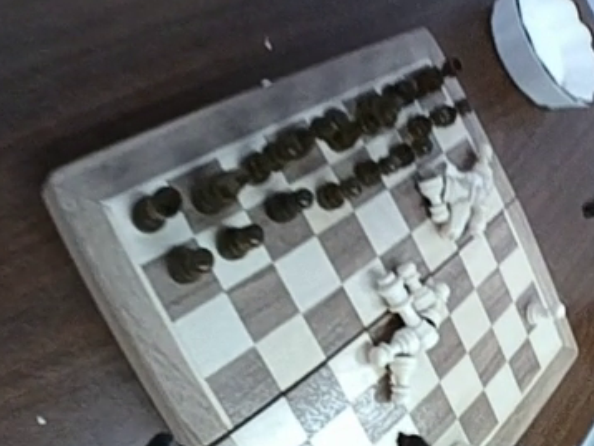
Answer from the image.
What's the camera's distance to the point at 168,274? The point at 168,274 sits about 25.1 centimetres away.
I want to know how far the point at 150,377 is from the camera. Roughly 24.4 centimetres.
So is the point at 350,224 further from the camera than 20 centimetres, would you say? Yes.
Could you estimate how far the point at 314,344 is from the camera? Somewhere near 28.4 centimetres.
